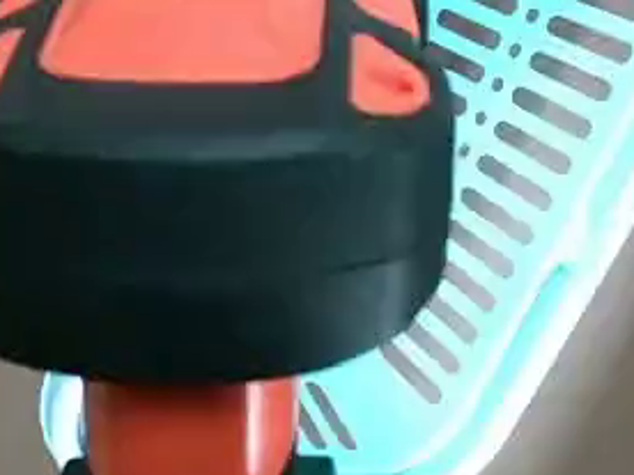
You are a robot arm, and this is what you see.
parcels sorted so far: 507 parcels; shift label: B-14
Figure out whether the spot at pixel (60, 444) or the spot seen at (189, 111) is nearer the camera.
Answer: the spot seen at (189, 111)
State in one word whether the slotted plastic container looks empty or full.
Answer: Empty
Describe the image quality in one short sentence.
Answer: The image is somewhat soft and blurry, with bright, washed-out areas on the plastic.
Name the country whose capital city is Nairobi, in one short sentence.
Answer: Nairobi is the capital of Kenya.
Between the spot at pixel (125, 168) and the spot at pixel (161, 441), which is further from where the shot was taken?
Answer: the spot at pixel (161, 441)
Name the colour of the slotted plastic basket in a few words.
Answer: Light turquoise
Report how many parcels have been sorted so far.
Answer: 507 parcels
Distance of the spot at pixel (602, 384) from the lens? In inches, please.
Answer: about 31 inches
